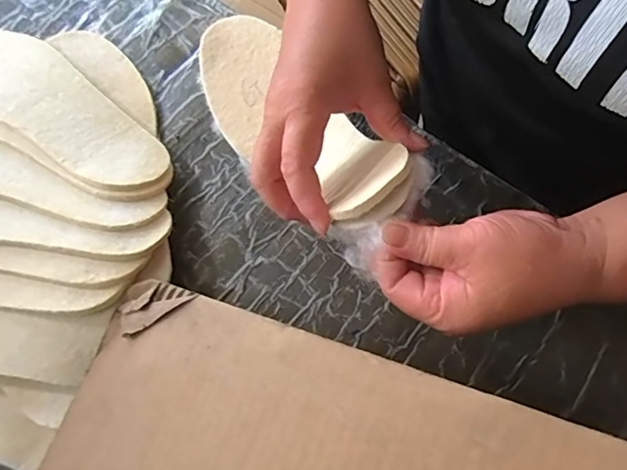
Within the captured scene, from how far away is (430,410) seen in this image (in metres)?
0.237

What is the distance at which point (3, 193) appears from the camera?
0.376m

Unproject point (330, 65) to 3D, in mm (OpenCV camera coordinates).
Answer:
(11, -94, 273)

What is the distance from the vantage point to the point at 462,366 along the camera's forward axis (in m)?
0.343

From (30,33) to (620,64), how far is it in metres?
0.503

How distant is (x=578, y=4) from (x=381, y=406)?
21.3 cm

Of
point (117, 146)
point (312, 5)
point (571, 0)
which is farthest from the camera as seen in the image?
point (117, 146)

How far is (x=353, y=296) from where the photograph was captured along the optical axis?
37.1 cm

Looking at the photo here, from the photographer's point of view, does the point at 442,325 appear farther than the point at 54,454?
No

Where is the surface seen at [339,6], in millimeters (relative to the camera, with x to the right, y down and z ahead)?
(16, -128, 278)

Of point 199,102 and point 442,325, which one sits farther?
point 199,102

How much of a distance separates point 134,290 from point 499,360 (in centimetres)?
26.0

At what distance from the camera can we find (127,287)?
0.348 m

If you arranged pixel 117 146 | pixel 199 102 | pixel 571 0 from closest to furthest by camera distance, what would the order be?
1. pixel 571 0
2. pixel 117 146
3. pixel 199 102

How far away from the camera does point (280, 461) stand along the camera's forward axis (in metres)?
0.259

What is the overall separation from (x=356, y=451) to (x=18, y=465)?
23.4 cm

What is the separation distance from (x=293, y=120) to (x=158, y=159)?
164 mm

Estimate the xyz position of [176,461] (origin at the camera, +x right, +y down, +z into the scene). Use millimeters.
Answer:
(-76, 128, 284)

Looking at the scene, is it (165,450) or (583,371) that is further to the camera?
(583,371)

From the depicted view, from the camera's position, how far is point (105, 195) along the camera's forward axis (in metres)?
0.372

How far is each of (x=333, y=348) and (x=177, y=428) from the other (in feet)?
0.341

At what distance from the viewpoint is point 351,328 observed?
1.192 ft

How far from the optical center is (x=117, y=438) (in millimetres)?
306
